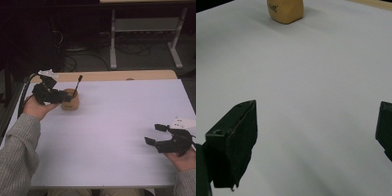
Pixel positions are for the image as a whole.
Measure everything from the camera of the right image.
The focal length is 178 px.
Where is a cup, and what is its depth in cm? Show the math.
Location: (285, 11)
Endpoints: (269, 12), (303, 12)
Span in the image = 303 - 269 = 34 px
True span ~ 7.6 cm
Distance from the camera = focal length * true span / span in the image = 178 * 7.6 / 34 = 39.8 cm
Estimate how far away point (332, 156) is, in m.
0.170
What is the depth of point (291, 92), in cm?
23.8
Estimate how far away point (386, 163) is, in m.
0.158
